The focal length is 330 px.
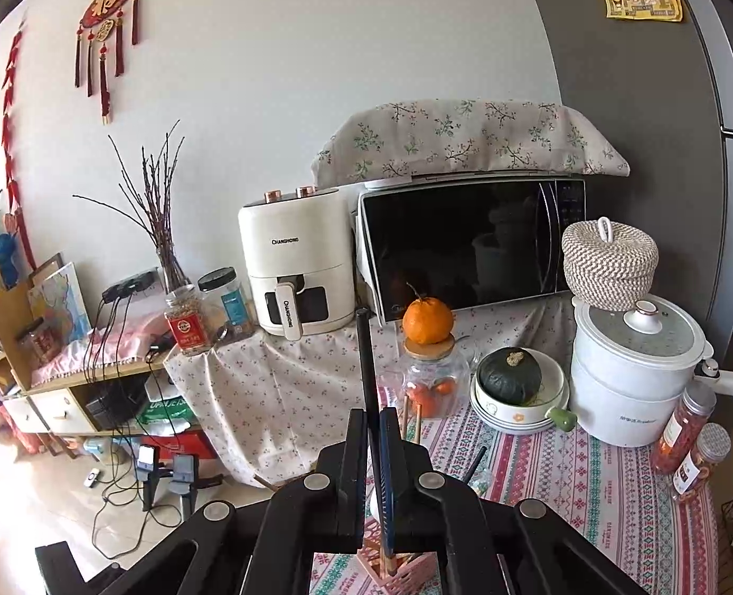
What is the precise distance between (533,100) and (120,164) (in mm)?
1224

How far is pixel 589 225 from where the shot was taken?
0.441m

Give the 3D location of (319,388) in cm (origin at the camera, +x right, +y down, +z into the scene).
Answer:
(-10.7, 20.5, 71.5)

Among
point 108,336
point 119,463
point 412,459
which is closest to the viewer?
point 412,459

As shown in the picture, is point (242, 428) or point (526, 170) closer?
point (526, 170)

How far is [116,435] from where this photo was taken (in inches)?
30.61

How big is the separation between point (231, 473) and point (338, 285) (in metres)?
0.609

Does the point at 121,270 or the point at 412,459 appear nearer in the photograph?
the point at 412,459

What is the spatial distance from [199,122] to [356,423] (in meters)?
0.931

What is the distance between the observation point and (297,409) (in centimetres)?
72.3

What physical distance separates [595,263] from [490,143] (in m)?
0.258

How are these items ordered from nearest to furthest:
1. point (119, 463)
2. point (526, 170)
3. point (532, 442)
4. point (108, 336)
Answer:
point (532, 442), point (526, 170), point (108, 336), point (119, 463)

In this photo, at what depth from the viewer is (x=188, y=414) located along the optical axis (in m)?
0.712

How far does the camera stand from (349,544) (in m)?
0.060

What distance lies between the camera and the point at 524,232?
1.838 feet

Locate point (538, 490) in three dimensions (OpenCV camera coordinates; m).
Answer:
(0.238, 0.259, 0.342)

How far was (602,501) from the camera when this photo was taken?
0.940ft

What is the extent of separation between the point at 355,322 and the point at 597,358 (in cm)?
49.3

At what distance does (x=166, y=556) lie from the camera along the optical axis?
0.043 meters

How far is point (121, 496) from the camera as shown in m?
0.724

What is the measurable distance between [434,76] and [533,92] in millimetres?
290

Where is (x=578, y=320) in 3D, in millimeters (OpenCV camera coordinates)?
(306, 26, 399)

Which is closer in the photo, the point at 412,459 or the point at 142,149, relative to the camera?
the point at 412,459
